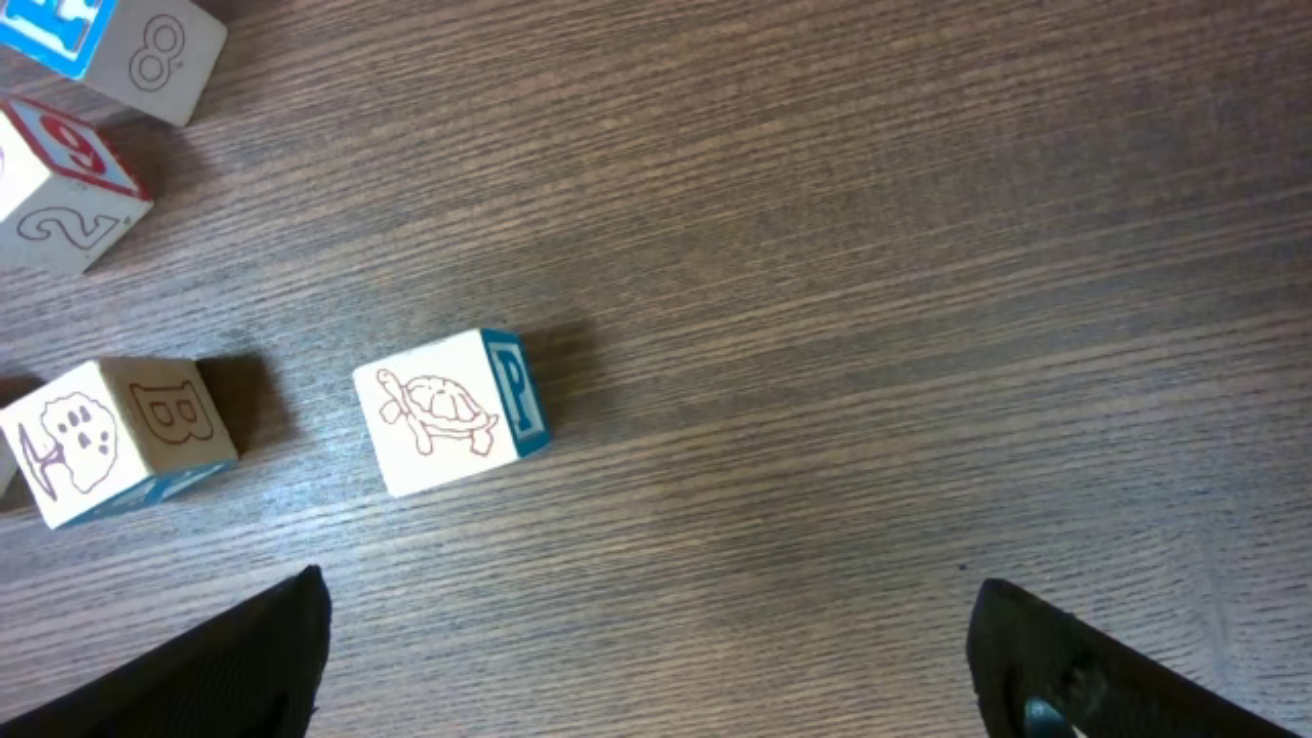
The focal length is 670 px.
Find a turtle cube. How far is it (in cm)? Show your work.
Location: (447, 392)
Opposite edges: (430, 343), (472, 473)
Size in pixels = √((472 − 430)² + (473 − 343)²) = 137 px
Real size ≈ 2.9 cm
Depth = focal length × real size ÷ size in pixels = 670 × 2.9 ÷ 137 = 14.2 cm
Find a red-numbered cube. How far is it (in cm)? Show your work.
Location: (74, 197)
Opposite edges: (76, 119), (76, 273)
Size in pixels = 273 − 119 = 154 px
Real size ≈ 4.0 cm
Depth = focal length × real size ÷ size in pixels = 670 × 4.0 ÷ 154 = 17.4 cm
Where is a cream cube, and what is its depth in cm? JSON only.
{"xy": [138, 48], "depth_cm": 15.8}
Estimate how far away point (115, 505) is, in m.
0.157
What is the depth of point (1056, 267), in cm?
15.9
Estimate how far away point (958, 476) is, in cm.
16.1
